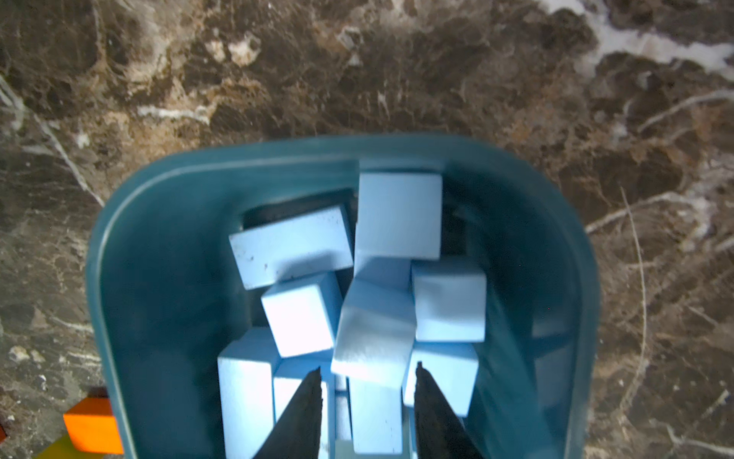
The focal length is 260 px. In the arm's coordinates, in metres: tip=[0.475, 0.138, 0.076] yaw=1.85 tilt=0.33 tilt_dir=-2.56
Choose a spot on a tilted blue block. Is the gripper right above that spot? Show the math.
Tilted blue block: at (374, 342)
Where the gripper would land: (368, 362)
Offset right in the image ≈ 0.002 m
Offset up in the image ≈ 0.008 m
Image right, in the arm's axes = (cos(yaw), sin(yaw)) = (cos(1.85), sin(1.85)) = (-0.276, 0.961)
Image up, in the arm's axes = (-sin(yaw), cos(yaw)) = (-0.961, -0.276)
Move = offset right × image right + offset up × image up = 0.002 × (-0.276, 0.961) + 0.008 × (-0.961, -0.276) = (-0.008, 0.000) m
Goal = tip + move = (0.475, 0.138) + (-0.008, 0.000) = (0.467, 0.138) m
Length of the move = √((-0.008)² + 0.000²) = 0.008 m
Lined up (within 0.02 m)? 0.008 < 0.02, so yes
